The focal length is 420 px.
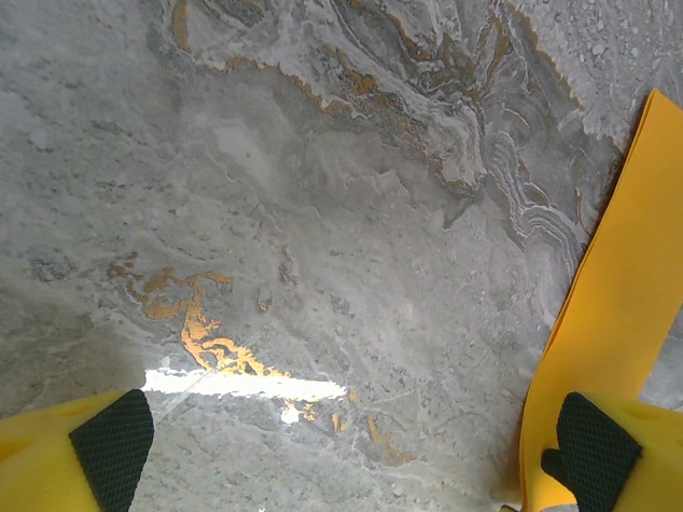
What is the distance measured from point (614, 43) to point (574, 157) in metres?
0.042

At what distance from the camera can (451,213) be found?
0.135 metres

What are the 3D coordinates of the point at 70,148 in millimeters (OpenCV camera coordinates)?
(-54, -22, 85)

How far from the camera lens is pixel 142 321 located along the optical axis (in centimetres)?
10.0

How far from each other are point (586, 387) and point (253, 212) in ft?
0.618

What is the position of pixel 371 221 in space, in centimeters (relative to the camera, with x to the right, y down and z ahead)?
(0.9, -1.0, 12.2)

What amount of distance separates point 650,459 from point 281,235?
0.087 m

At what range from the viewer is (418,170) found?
12.5 centimetres

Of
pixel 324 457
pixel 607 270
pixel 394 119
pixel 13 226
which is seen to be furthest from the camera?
pixel 607 270

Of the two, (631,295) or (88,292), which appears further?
(631,295)

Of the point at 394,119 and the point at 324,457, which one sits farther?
the point at 324,457

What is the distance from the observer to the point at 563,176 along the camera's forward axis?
157 mm

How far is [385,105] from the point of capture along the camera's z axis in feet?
0.375

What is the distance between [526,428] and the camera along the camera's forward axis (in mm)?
188

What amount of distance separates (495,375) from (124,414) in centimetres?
13.5

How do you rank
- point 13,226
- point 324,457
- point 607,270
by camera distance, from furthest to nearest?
point 607,270
point 324,457
point 13,226

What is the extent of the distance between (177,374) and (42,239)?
4.4cm

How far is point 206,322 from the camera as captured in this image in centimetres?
10.7

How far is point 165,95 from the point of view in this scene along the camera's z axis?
9.0cm

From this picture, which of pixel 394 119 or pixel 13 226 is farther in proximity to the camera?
pixel 394 119

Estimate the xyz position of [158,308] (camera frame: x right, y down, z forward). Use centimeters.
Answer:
(-4.3, 1.3, 10.1)

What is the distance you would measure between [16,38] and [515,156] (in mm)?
135

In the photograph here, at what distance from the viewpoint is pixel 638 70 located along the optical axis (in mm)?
161
